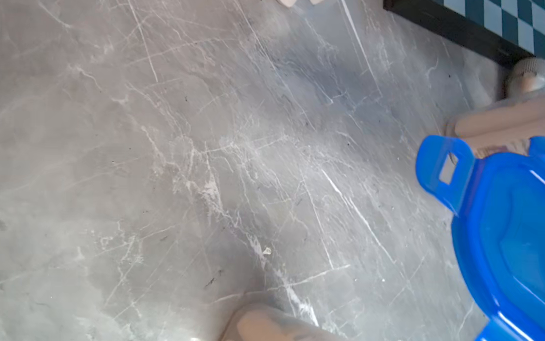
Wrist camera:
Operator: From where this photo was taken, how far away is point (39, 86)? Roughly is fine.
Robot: Estimated at 0.22 m.
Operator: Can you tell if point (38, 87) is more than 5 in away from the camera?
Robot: Yes.
